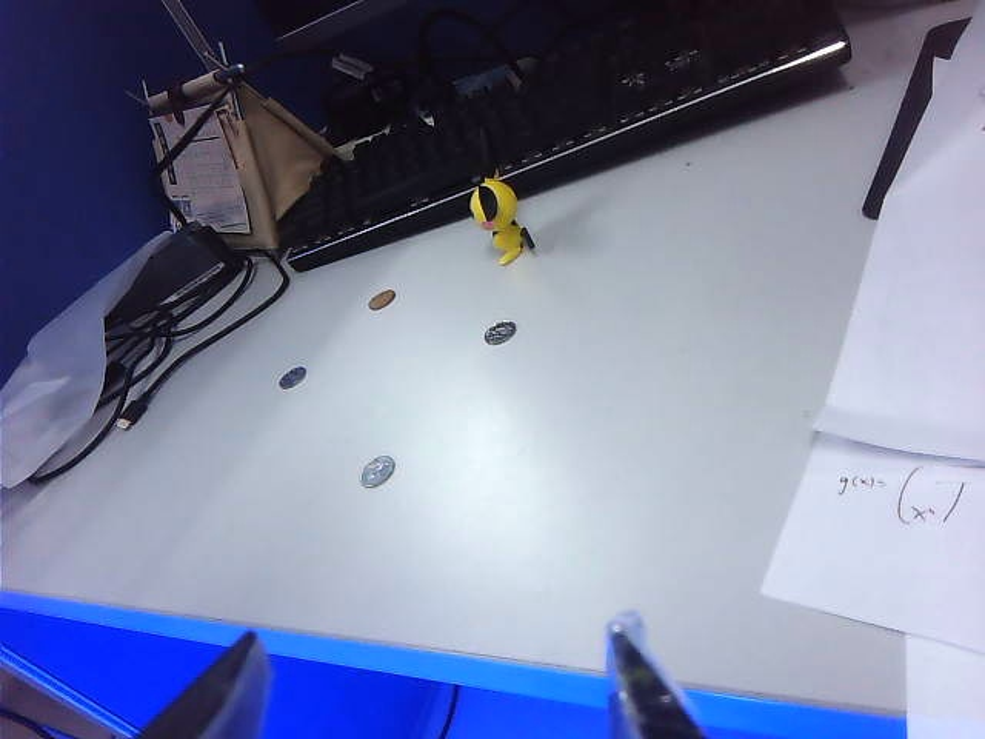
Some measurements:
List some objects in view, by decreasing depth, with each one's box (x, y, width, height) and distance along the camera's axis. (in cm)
1. white paper sheet: [149, 106, 102, 128]; 66.3 cm
2. brown paper bag: [149, 77, 185, 172]; 62.0 cm
3. white plastic bag: [0, 232, 171, 256]; 52.5 cm
4. black cable: [117, 254, 172, 174]; 51.2 cm
5. black keyboard: [279, 0, 572, 269]; 48.1 cm
6. silver coin: [279, 366, 27, 24]; 45.3 cm
7. yellow toy figurine: [469, 179, 65, 86]; 41.8 cm
8. silver coin: [485, 322, 32, 23]; 39.0 cm
9. silver coin: [360, 456, 36, 32]; 34.4 cm
10. white paper sheet: [816, 17, 169, 443]; 25.2 cm
11. white paper sheet: [763, 434, 222, 217]; 21.2 cm
12. white paper sheet: [907, 637, 78, 102]; 17.8 cm

